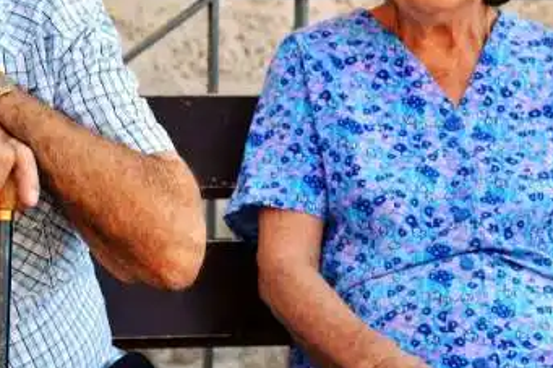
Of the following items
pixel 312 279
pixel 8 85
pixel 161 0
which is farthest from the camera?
pixel 161 0

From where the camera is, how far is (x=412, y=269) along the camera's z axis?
2.77m

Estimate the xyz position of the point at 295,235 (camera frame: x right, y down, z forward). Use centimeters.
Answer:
(3, 7, 278)

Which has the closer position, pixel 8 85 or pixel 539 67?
pixel 8 85

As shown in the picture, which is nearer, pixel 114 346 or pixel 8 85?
pixel 8 85

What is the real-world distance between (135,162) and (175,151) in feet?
1.12

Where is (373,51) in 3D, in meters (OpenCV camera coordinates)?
(0.13, -0.18, 2.91)

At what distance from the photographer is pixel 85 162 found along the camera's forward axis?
231cm

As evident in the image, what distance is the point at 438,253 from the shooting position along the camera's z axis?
2780 mm

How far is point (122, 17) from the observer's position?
5.11 metres

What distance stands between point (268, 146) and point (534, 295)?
1.32 feet

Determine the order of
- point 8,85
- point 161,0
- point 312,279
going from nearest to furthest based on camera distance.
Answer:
point 8,85, point 312,279, point 161,0

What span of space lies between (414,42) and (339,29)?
105 mm

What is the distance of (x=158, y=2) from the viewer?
5130 millimetres

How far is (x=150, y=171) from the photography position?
2361 mm

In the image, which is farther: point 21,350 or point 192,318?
point 192,318

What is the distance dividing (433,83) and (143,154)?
62 cm

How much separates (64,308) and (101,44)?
0.32 m

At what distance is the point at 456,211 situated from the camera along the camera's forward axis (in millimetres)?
2790

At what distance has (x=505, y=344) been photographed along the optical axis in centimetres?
272

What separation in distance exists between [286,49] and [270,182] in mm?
221

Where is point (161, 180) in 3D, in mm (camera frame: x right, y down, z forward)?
(-129, -4, 2361)

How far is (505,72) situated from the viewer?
2.91 metres
